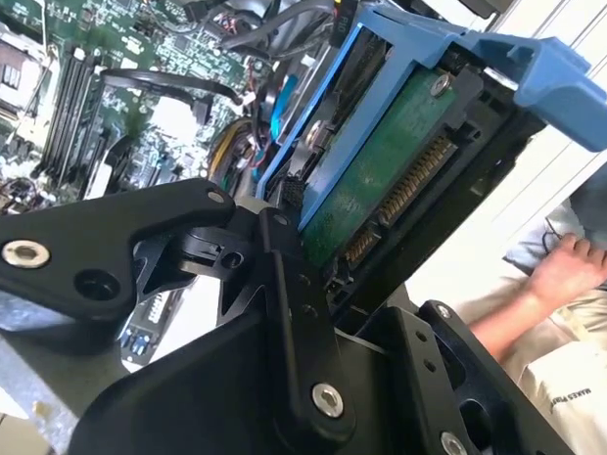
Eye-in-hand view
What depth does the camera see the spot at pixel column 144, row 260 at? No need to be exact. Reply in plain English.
I'd estimate 92 millimetres.
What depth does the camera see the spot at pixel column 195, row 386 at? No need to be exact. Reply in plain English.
I'd estimate 62 millimetres.
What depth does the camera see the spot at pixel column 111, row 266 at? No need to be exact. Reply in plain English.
I'd estimate 69 millimetres.
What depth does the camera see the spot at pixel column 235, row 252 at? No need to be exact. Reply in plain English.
I'd estimate 108 millimetres.
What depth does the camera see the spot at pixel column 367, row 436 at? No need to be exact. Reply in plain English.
I'd estimate 69 millimetres.
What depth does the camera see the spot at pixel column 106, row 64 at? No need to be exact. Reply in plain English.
I'd estimate 371 millimetres.
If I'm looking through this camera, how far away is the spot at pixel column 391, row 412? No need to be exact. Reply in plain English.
The spot at pixel column 391, row 412 sits about 78 millimetres away.
